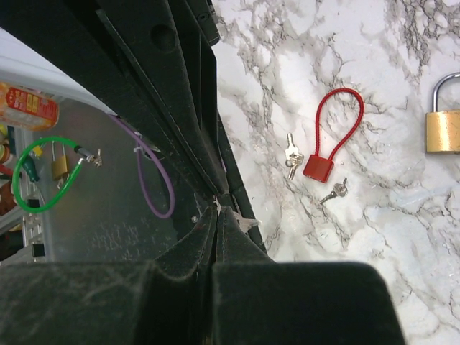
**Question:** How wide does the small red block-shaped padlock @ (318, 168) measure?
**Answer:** approx. 3.4 centimeters

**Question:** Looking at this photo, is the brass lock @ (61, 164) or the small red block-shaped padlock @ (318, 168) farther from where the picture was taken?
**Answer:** the brass lock

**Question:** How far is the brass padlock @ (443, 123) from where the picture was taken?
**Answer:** approx. 33.2 centimeters

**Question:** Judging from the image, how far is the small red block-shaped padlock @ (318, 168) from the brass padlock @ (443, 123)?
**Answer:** approx. 15.3 centimeters

